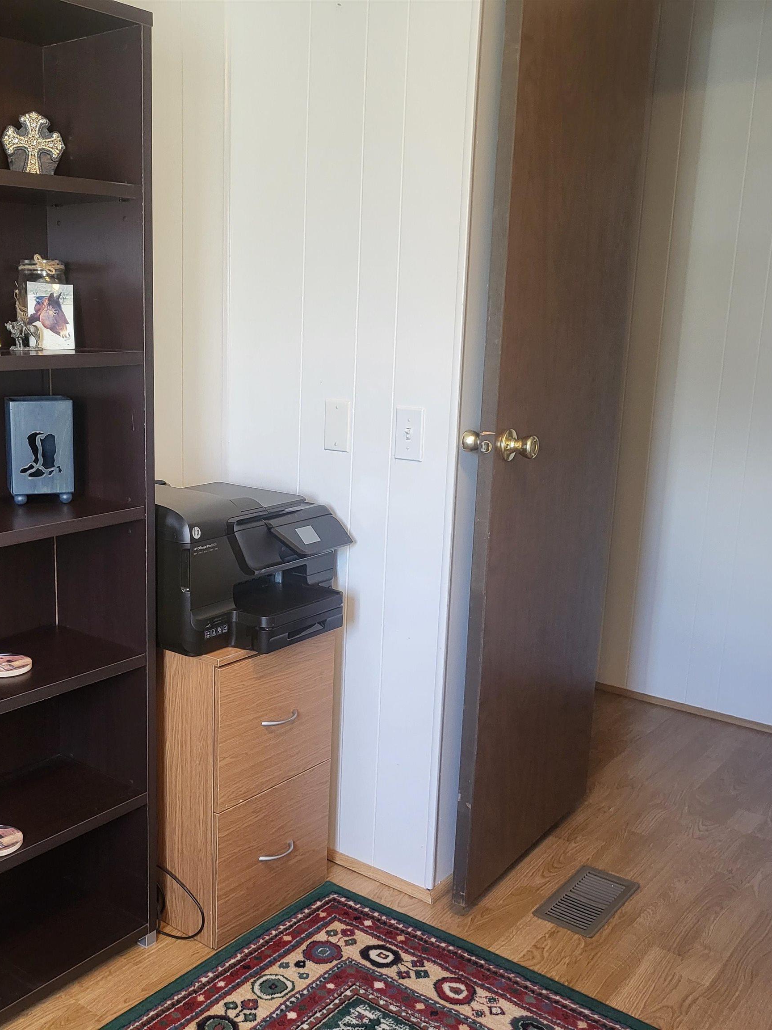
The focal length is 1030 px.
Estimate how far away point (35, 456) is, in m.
1.993
